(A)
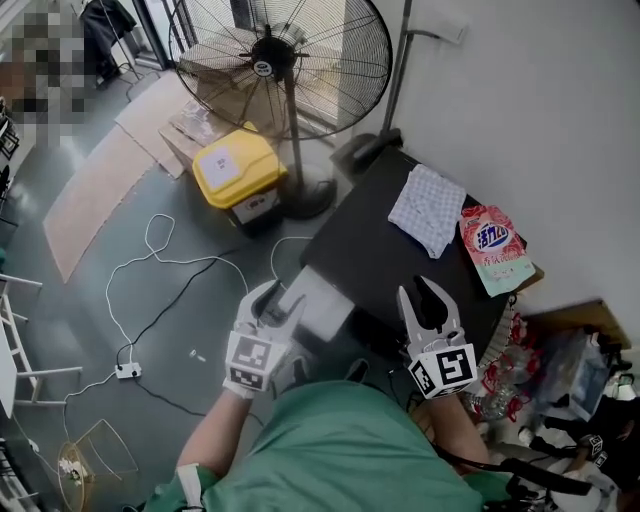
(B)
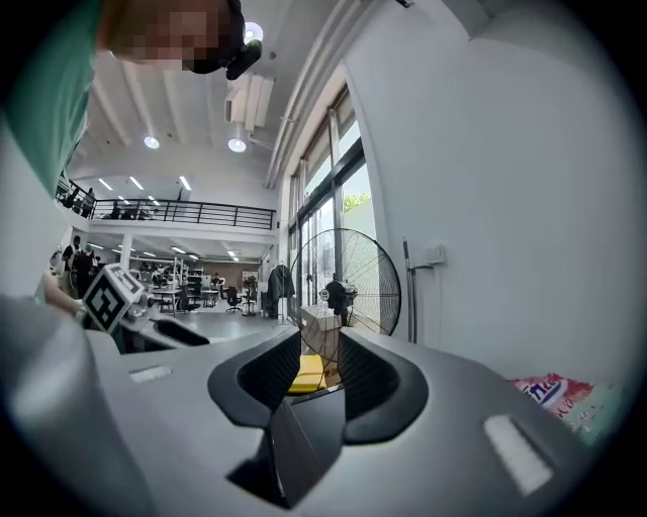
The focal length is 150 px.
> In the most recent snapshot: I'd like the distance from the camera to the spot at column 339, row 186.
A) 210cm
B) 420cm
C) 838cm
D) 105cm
A) 210cm
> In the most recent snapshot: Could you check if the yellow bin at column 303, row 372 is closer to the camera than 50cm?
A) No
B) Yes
A) No
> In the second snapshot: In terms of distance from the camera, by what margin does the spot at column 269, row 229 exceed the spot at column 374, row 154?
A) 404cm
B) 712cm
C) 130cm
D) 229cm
A) 404cm
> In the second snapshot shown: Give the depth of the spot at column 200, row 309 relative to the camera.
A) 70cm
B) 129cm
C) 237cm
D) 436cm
D) 436cm
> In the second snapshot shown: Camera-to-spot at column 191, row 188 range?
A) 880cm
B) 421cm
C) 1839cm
B) 421cm
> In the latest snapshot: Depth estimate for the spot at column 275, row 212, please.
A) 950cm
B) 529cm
B) 529cm
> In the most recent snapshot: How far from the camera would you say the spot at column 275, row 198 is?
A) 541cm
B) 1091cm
A) 541cm
